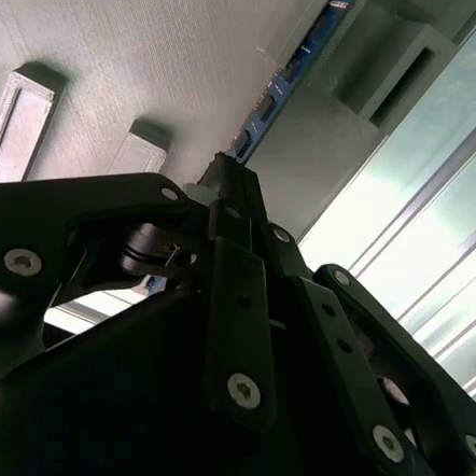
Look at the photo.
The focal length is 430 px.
Is the grey plastic block at (414, 53) more than 1.9 inches wide, edge to edge? True or false? False.
